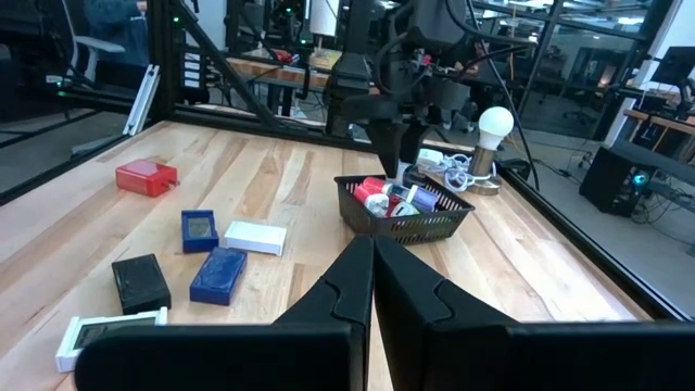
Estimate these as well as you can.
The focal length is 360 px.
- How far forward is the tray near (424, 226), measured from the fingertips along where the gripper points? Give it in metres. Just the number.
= 0.284
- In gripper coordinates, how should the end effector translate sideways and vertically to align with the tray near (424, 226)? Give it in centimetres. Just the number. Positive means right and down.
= (8.0, 12.5)
